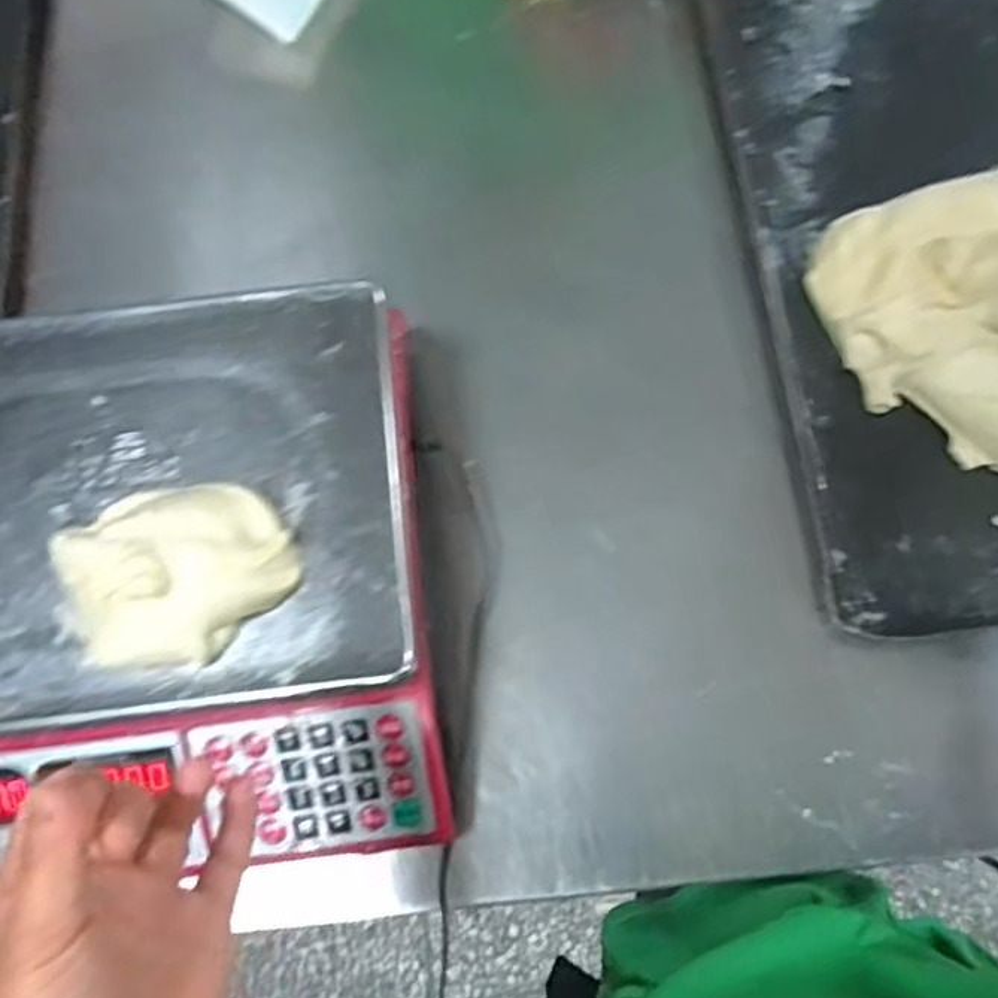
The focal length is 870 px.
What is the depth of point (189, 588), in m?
0.401
